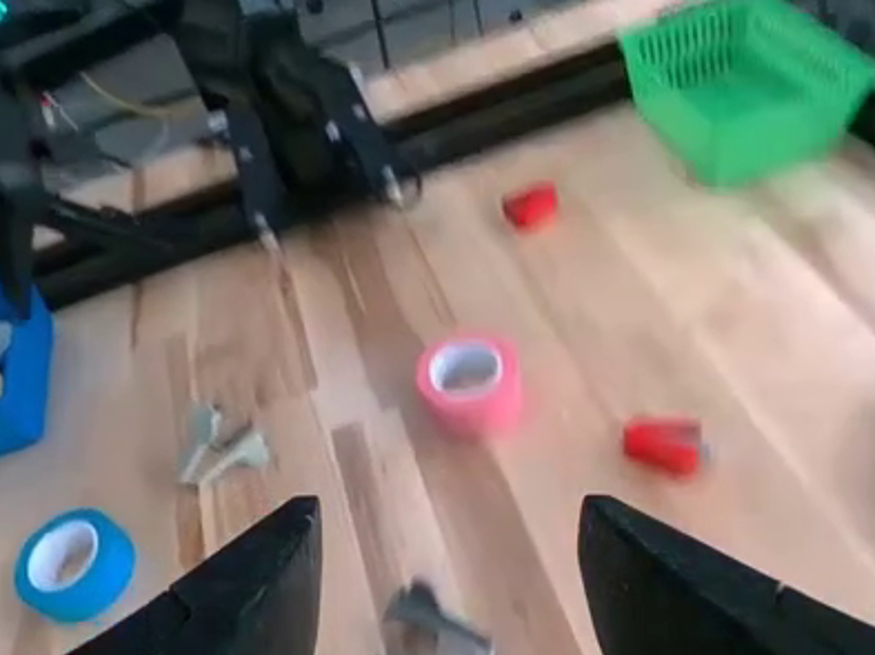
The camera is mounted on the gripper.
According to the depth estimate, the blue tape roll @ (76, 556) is 0.432 metres from the camera.
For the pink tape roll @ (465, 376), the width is 0.059 metres.
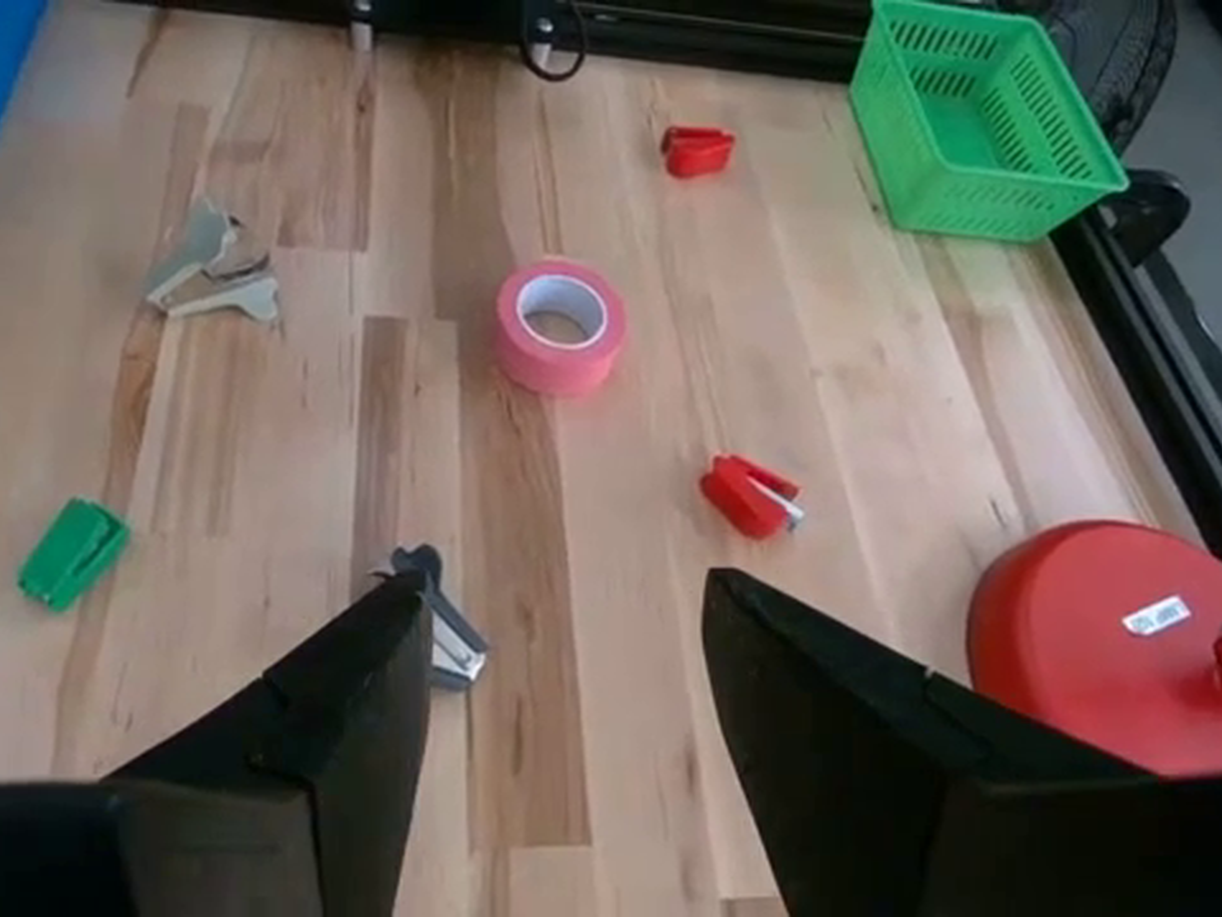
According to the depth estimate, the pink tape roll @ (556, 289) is 0.393 metres from the camera.
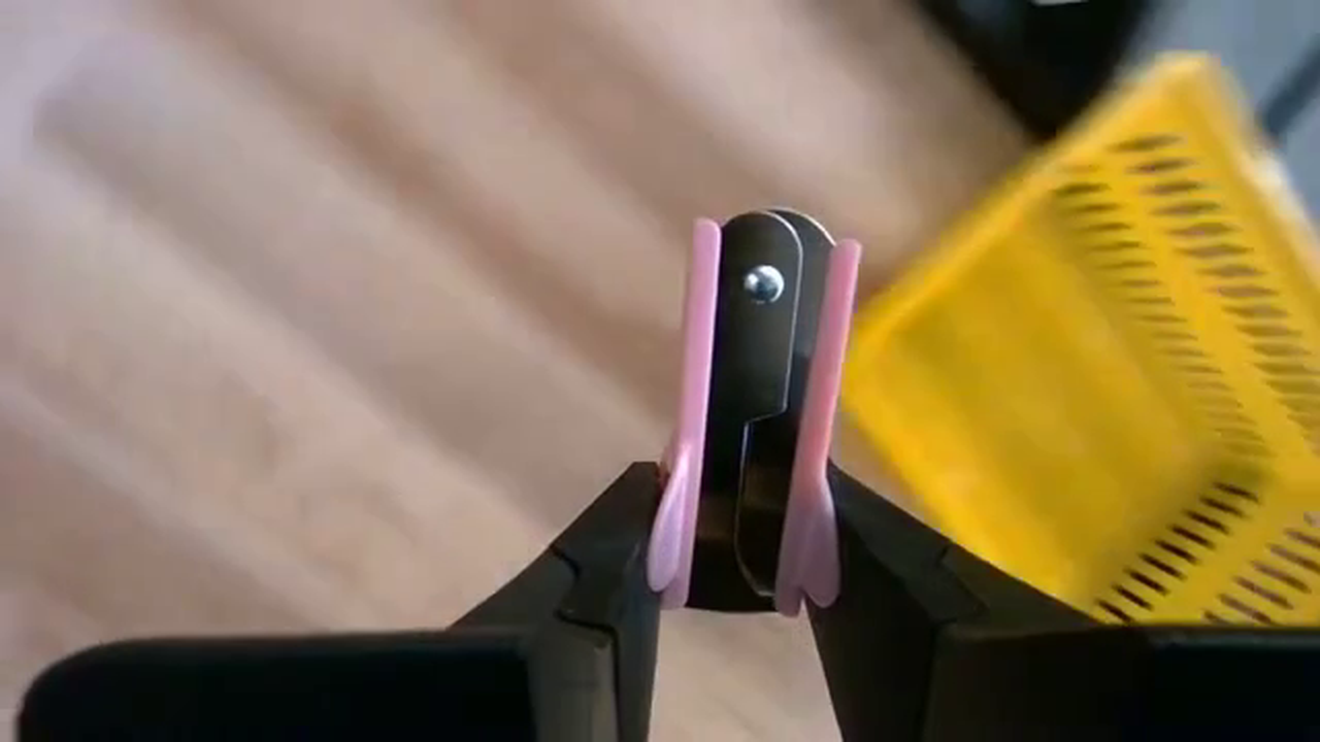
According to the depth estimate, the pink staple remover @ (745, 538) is 0.096 metres from the camera.
